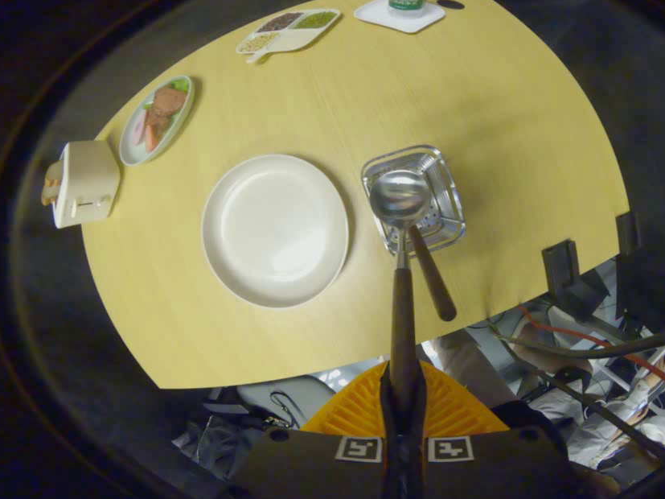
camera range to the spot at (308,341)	37.1 cm.
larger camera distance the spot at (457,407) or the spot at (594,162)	The spot at (594,162).
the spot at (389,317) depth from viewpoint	34.0 cm.
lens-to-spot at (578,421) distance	37.6 cm.
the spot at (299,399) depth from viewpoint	78.1 cm.
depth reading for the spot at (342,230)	30.9 cm.
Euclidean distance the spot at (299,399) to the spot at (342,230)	78.8 cm.
